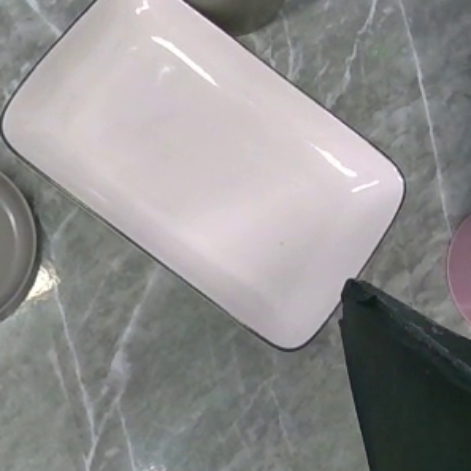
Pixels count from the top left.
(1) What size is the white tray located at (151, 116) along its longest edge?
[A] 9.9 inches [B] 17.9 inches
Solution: A
